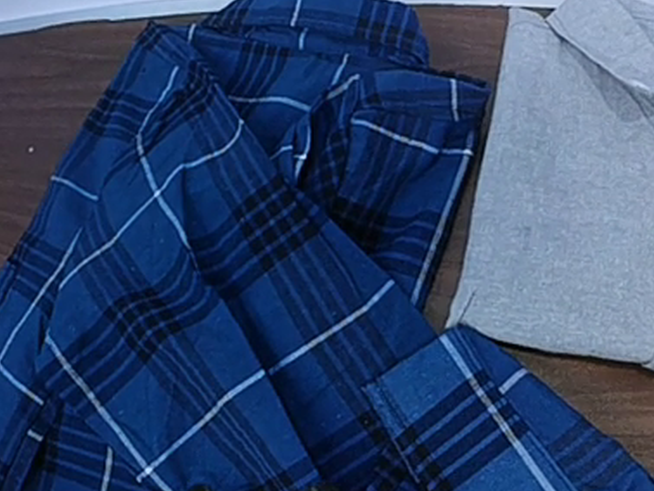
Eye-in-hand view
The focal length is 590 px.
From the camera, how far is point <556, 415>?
That's 0.254 m.
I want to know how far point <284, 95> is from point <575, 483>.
They're about 0.268 m apart.
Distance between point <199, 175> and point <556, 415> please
0.225 m
